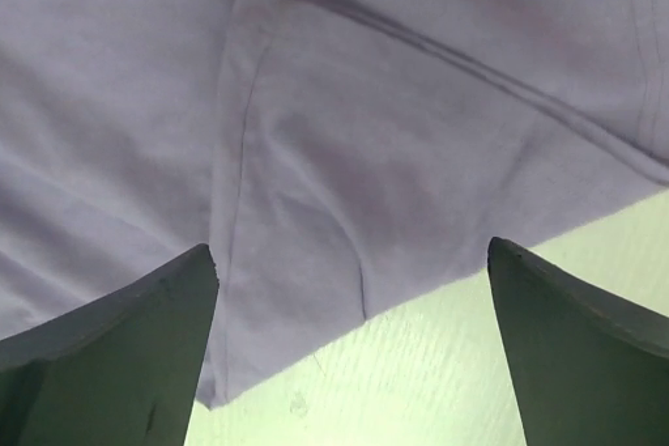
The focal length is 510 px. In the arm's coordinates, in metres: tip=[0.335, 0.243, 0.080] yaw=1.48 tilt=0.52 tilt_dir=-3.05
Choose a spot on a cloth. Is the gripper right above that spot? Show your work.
Cloth: at (333, 76)
Spot straight below the gripper: (371, 174)
Offset right in the picture ~ -0.015 m
Offset up in the picture ~ 0.040 m
Picture right, in the arm's axes = (cos(yaw), sin(yaw)) = (cos(1.48), sin(1.48)) = (0.091, 0.996)
Picture up, in the arm's axes = (-sin(yaw), cos(yaw)) = (-0.996, 0.091)
Move = offset right * picture right + offset up * picture up = -0.015 * (0.091, 0.996) + 0.040 * (-0.996, 0.091) = (-0.041, -0.011) m
New position = tip + move = (0.335, 0.243) + (-0.041, -0.011) = (0.294, 0.232) m
Distance to move = sqrt((-0.041)**2 + (-0.011)**2) = 0.042 m
Lined up (within 0.02 m)? 0.042 >= 0.02, so no
